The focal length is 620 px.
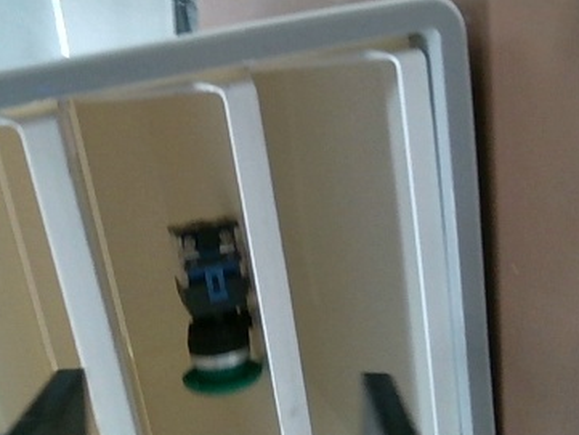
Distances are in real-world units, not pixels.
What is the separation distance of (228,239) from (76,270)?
0.083m

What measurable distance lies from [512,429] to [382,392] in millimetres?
154

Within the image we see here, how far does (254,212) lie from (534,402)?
13.6cm

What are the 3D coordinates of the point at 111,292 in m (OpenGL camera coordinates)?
(-0.066, -0.028, -0.228)

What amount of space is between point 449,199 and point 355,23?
79mm

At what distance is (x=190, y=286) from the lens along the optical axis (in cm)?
27.8

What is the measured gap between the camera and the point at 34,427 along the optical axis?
129 millimetres

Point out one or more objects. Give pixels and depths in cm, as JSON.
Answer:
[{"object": "button", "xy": [218, 321], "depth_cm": 27.7}]

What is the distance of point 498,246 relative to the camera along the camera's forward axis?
25.4 centimetres

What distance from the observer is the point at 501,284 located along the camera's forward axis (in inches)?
10.12

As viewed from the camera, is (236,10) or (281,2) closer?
(281,2)

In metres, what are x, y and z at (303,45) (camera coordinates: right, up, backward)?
(0.005, 0.058, -0.209)

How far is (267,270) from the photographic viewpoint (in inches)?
9.03

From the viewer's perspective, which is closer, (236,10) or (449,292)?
(449,292)

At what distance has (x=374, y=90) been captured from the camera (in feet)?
0.814

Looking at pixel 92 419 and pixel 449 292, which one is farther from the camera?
pixel 449 292

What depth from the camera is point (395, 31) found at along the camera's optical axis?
0.720 feet

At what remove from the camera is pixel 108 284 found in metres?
0.219
